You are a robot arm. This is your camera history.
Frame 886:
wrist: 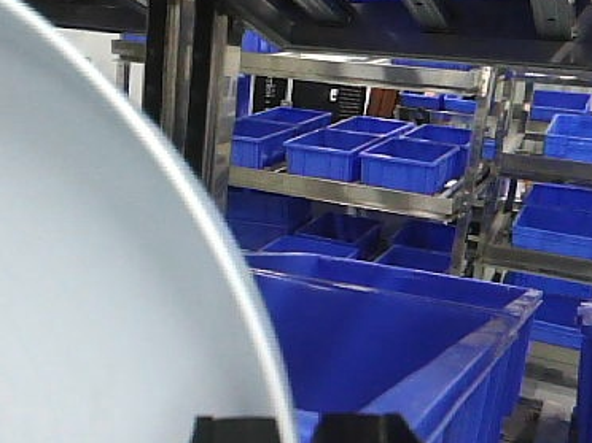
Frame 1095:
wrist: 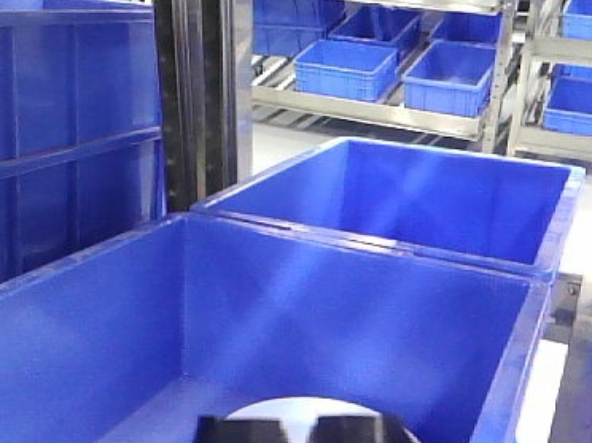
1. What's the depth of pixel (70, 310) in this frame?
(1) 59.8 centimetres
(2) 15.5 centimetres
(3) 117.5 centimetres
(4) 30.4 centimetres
1
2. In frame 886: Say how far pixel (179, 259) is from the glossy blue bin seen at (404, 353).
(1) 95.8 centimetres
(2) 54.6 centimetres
2
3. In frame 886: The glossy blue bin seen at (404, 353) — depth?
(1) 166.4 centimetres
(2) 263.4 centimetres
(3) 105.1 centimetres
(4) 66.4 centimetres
4
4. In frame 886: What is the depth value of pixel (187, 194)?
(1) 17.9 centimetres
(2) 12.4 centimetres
2
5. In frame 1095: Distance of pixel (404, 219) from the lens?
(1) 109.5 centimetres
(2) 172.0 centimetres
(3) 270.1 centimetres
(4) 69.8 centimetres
1
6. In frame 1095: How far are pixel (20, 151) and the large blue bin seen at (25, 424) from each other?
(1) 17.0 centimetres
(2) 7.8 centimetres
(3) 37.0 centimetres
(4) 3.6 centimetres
3
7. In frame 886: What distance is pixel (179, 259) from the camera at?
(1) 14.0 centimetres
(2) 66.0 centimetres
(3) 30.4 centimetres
1
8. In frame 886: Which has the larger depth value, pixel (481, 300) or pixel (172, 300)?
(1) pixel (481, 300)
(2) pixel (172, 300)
1
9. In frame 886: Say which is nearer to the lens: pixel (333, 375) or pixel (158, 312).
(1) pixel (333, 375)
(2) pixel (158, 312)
2
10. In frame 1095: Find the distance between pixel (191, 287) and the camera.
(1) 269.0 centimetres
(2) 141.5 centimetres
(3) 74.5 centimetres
3
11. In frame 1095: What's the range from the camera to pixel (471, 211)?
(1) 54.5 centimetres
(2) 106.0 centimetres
2
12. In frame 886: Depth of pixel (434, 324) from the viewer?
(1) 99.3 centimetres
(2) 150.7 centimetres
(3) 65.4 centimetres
3
